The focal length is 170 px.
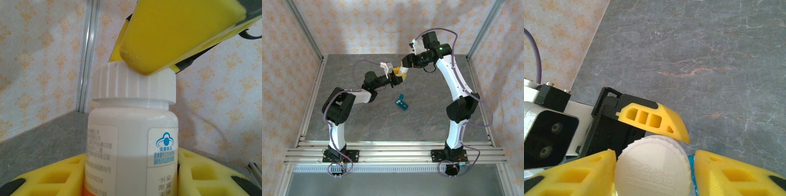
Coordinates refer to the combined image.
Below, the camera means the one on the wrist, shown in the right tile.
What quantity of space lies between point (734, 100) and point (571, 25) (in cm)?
64.4

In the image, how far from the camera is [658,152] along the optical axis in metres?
0.086

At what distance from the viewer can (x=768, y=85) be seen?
306 millimetres

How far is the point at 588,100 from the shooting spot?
0.593m

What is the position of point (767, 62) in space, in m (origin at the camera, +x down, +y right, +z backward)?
(-0.068, 0.215, -0.312)

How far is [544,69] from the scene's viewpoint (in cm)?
63.9

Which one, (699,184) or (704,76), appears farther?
(704,76)

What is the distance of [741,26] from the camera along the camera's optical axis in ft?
1.144

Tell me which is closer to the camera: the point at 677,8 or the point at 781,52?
the point at 781,52

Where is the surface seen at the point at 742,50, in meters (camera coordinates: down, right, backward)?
(-0.100, 0.182, -0.340)

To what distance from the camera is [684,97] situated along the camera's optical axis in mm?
394

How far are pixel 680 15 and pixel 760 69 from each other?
0.803 feet

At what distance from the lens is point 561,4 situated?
0.586 meters

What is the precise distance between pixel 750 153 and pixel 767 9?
286mm

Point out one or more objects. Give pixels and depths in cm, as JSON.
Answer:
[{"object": "ribbed white cap", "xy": [652, 169], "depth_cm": 8.4}]

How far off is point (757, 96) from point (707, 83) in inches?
3.95

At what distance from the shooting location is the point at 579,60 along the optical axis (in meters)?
0.722

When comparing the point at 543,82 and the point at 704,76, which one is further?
the point at 543,82
